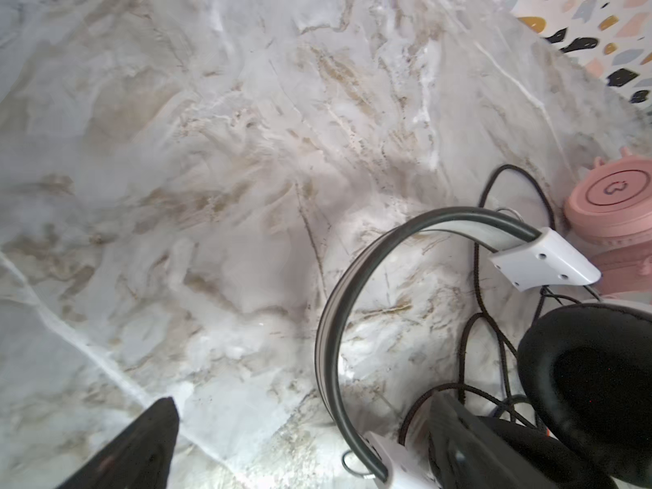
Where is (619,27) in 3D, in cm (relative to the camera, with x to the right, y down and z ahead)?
(45.1, -31.3, 48.0)

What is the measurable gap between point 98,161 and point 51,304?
76 millimetres

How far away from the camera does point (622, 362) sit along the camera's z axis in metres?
0.15

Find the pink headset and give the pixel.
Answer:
(631, 202)

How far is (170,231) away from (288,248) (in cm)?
7.7

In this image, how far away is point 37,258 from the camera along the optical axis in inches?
5.03

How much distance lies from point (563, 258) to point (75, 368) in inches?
10.52

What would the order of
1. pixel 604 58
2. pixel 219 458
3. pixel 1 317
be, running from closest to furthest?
pixel 1 317 → pixel 219 458 → pixel 604 58

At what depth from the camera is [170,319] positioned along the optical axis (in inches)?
5.99

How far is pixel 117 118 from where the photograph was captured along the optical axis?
15.5cm

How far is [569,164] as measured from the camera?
16.75 inches

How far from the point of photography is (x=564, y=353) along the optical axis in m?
0.17

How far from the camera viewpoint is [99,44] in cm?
15.7

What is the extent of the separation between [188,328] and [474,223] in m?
0.18

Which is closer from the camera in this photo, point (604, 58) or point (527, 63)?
point (527, 63)

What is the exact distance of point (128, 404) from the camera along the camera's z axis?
5.35 inches

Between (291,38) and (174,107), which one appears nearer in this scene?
(174,107)

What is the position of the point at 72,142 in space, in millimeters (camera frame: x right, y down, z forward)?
(-140, -52, 143)

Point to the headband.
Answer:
(325,339)
